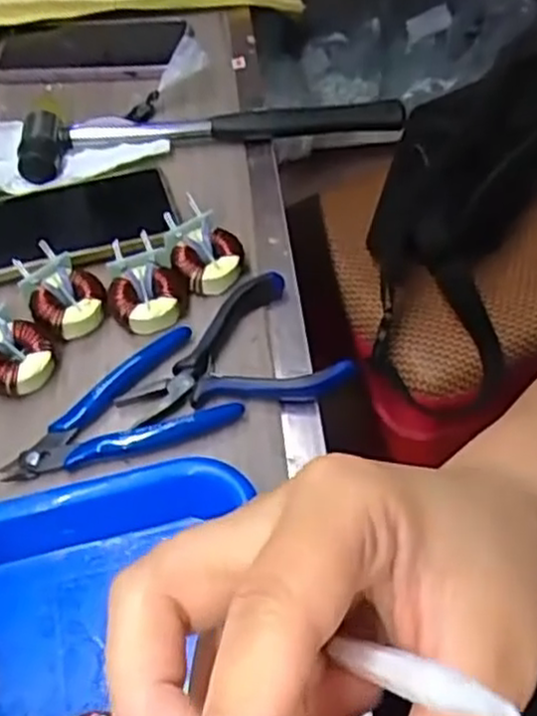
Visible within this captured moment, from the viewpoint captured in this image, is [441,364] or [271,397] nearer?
[271,397]

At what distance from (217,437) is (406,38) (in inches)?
55.81

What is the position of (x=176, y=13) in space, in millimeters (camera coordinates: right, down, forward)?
(-81, -303, 659)

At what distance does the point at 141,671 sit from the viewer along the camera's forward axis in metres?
0.142

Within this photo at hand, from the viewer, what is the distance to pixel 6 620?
1.036 feet

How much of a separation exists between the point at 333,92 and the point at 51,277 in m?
1.265

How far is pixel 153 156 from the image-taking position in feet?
1.694

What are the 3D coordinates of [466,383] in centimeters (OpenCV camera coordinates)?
(17.3, 2.2, 66.5)

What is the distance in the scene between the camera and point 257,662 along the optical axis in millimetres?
127

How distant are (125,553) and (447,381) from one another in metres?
0.401

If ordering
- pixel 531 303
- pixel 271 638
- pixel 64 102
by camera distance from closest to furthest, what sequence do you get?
pixel 271 638, pixel 64 102, pixel 531 303

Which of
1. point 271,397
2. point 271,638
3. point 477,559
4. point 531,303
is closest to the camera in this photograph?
point 271,638

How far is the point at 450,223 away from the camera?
0.631 meters

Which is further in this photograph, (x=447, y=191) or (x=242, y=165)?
(x=447, y=191)

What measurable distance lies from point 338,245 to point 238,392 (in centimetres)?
40.4

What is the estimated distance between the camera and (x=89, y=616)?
0.318 metres

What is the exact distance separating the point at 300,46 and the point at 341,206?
0.931m

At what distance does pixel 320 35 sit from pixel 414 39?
19.0 centimetres

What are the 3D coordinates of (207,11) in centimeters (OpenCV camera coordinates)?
(-5.5, -30.7, 66.5)

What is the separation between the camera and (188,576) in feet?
0.512

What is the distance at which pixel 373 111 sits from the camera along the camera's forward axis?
52.8 cm

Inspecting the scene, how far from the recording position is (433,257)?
0.622m
